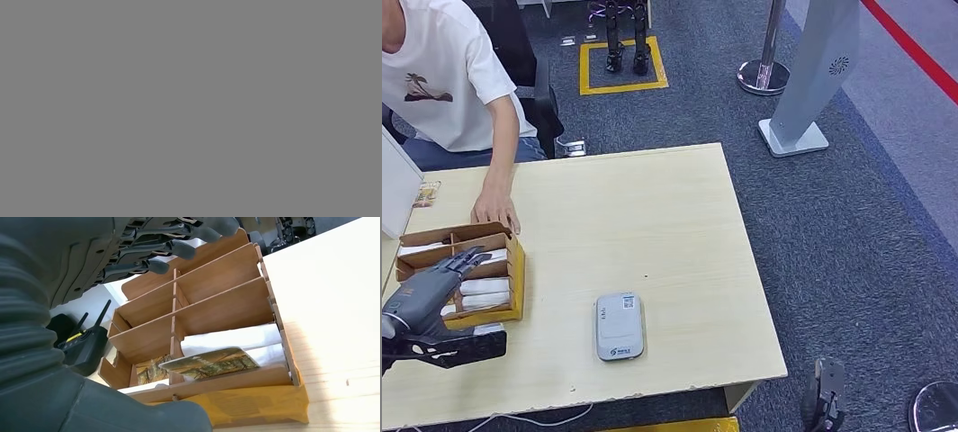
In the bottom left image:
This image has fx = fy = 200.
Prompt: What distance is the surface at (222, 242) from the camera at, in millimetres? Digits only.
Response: 226

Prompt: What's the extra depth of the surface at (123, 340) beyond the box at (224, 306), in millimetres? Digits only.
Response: 42

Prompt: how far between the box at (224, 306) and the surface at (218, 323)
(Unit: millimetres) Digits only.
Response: 22

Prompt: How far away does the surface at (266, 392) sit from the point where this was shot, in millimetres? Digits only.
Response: 150

